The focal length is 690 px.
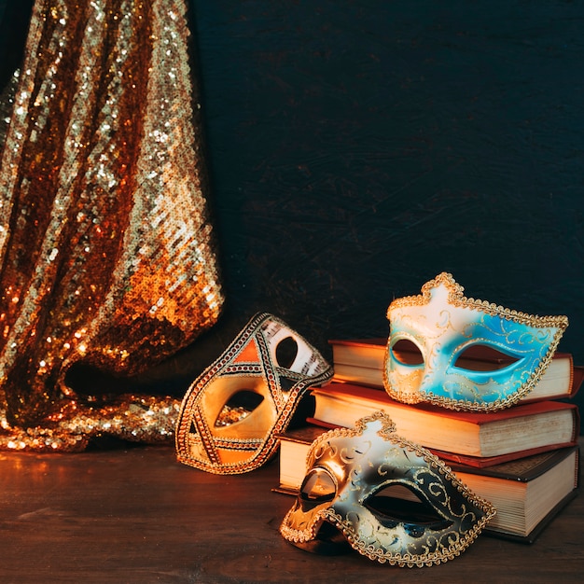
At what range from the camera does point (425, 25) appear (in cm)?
125

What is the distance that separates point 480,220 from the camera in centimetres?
123

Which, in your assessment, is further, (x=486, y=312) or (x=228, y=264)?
(x=228, y=264)

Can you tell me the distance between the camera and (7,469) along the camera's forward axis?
3.30 feet

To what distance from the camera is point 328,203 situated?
4.17ft

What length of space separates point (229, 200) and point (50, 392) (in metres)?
0.49

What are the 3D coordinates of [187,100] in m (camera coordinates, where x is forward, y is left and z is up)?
(1.26, 0.19, 0.35)

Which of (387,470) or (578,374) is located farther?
(578,374)

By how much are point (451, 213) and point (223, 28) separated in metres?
0.56

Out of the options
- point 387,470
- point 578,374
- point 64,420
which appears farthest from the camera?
point 64,420

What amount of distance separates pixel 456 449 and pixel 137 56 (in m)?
0.92

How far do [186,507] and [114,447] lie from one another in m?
0.38

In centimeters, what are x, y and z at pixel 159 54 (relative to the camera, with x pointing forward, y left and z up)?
(124, 24, 43)

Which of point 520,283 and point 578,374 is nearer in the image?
point 578,374

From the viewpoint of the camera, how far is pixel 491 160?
1.23m

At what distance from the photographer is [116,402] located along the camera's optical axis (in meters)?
1.24

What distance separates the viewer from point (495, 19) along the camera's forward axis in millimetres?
1234

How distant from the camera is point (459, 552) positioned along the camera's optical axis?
66cm

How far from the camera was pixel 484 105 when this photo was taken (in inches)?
48.4

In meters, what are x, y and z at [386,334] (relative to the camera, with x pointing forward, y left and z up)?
(1.27, -0.18, -0.08)

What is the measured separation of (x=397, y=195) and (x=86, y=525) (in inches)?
30.8

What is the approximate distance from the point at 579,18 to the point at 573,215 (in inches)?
13.8

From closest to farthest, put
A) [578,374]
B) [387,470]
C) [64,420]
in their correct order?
[387,470] < [578,374] < [64,420]
